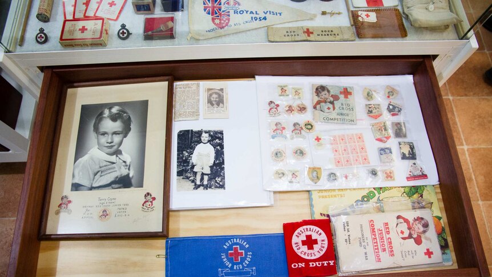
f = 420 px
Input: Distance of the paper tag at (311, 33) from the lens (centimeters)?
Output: About 71.6 cm.
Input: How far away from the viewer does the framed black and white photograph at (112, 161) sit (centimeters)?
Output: About 71.6 cm.
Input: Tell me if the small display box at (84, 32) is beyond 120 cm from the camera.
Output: No.
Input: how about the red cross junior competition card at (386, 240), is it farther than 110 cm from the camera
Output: No.
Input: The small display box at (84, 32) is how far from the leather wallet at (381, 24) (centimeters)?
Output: About 50.5 cm.
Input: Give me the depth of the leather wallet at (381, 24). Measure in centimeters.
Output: About 72.4 cm.
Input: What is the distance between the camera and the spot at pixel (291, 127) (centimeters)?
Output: About 75.0 cm.
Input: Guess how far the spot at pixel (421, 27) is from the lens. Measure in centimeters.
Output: About 72.0 cm.
